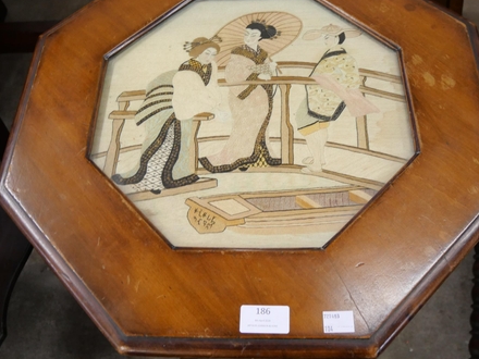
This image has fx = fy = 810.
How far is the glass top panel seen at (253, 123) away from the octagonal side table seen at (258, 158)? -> 4.3 centimetres
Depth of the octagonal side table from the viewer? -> 77.3 centimetres
